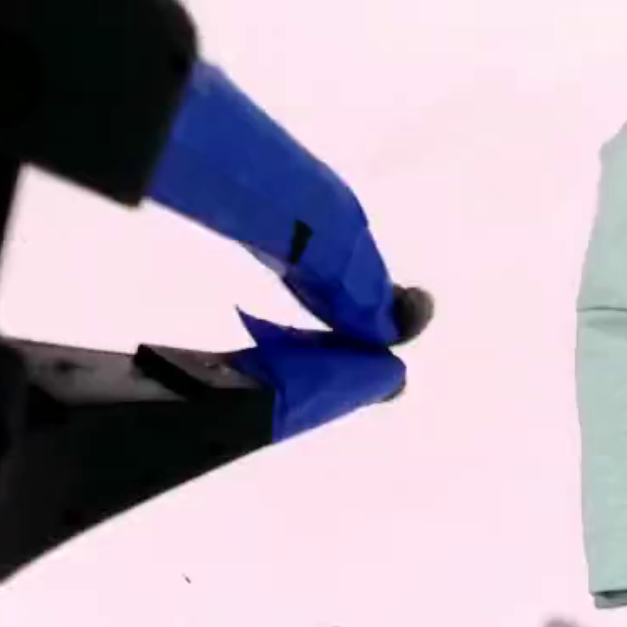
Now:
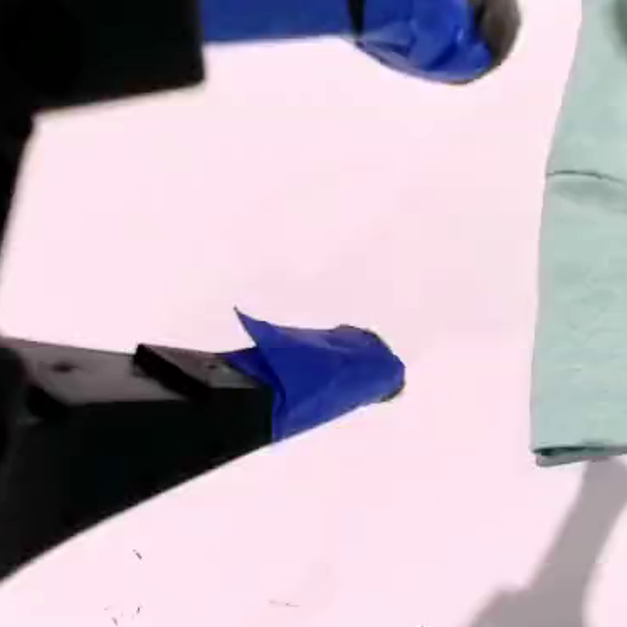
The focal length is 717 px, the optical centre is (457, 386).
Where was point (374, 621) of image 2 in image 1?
out of view
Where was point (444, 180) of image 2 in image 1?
[495, 213]
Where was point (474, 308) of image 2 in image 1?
[525, 332]
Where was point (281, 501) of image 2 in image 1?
[329, 519]
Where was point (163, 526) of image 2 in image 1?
[210, 545]
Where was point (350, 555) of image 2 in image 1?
[399, 572]
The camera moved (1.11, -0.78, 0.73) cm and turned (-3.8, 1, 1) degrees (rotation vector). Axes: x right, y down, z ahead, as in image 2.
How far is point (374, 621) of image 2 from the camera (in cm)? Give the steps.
In image 1: out of view, so can't triangulate
Estimated depth ≈ 20.5 cm
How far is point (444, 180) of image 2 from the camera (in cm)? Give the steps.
In image 1: (495, 213)
Lens distortion: too large to triangulate
Estimated depth ≈ 22.5 cm
